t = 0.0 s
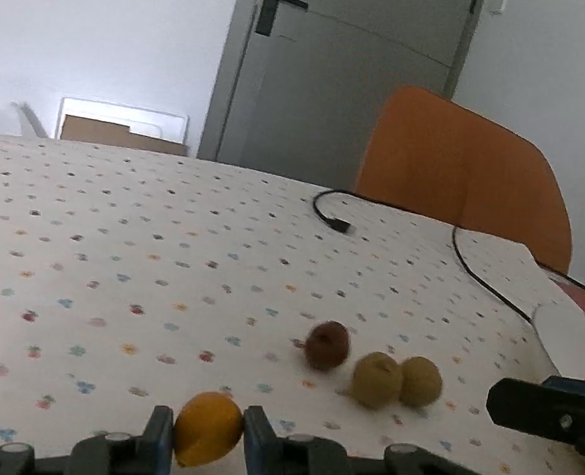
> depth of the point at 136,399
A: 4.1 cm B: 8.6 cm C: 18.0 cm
C: 18.0 cm
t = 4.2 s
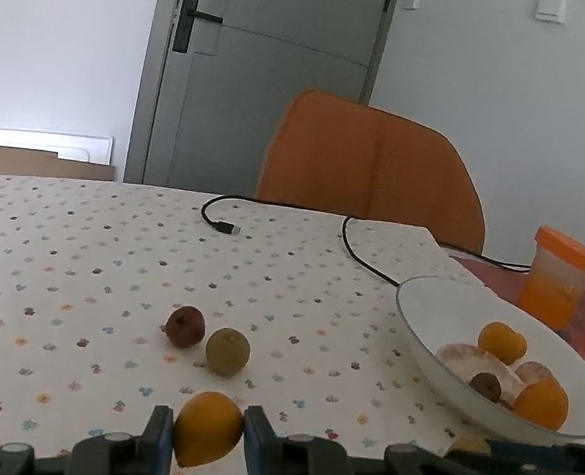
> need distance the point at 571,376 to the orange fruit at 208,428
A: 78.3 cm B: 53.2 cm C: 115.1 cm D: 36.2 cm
D: 36.2 cm
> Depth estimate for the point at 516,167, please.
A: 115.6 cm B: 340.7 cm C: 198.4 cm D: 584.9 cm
A: 115.6 cm
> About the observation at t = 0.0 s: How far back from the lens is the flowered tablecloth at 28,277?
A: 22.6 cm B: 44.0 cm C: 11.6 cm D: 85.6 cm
A: 22.6 cm
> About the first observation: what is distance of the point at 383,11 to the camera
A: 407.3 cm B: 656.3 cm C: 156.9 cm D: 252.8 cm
C: 156.9 cm
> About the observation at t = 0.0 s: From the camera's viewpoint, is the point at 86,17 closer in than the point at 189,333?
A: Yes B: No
B: No
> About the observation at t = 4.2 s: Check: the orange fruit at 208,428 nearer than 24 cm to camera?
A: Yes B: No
A: Yes
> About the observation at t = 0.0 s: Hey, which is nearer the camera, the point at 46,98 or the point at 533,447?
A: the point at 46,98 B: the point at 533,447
B: the point at 533,447
